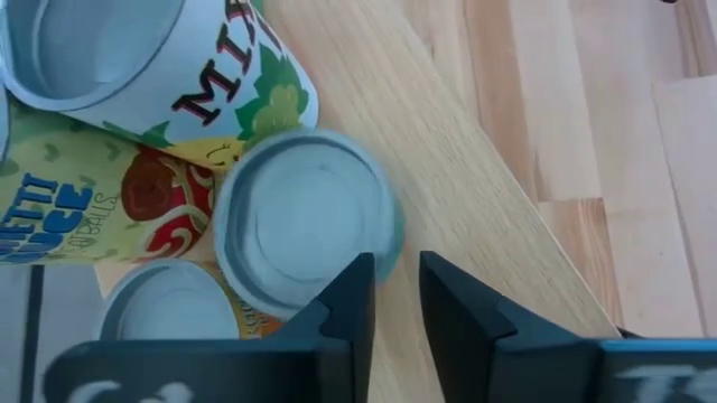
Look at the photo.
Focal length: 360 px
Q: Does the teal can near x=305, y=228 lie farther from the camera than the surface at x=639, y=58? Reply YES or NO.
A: NO
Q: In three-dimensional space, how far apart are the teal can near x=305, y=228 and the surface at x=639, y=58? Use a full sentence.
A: The actual distance between the teal can near x=305, y=228 and the surface at x=639, y=58 is close to 28.5 cm.
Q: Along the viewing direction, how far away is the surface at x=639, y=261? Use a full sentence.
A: The camera sees the surface at x=639, y=261 at a depth of 24.4 cm.
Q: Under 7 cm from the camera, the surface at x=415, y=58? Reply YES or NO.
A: NO
